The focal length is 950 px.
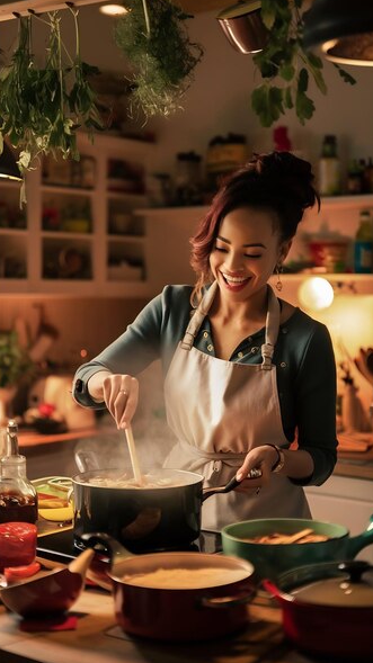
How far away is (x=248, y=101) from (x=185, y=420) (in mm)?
2921

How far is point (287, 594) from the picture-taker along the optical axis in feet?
4.37

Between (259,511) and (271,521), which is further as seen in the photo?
(259,511)

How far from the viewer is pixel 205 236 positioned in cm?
239

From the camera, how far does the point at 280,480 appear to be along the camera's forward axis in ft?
7.84

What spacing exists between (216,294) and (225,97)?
9.04 feet

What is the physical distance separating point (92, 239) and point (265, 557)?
381cm

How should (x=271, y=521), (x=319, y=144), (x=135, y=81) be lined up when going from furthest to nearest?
(x=319, y=144) > (x=135, y=81) > (x=271, y=521)

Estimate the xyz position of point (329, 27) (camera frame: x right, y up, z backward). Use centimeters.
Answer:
(21, 45, -141)

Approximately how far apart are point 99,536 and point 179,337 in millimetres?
1122

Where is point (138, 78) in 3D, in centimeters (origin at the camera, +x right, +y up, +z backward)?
(-11, 59, -222)

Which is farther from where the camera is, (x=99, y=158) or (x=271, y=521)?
(x=99, y=158)

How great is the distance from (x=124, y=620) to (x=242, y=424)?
107 cm

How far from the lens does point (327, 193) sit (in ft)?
14.9

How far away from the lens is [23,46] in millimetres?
2217

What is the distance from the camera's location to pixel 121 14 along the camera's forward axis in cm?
233

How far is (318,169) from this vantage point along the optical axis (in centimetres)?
468

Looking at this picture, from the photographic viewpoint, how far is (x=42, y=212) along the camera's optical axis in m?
4.97

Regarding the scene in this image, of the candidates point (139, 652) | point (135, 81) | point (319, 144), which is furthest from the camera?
point (319, 144)

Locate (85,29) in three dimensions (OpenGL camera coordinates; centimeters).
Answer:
(-55, 164, -520)

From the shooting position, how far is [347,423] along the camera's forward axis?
4457 mm

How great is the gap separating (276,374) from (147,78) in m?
0.78

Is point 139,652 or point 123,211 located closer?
point 139,652
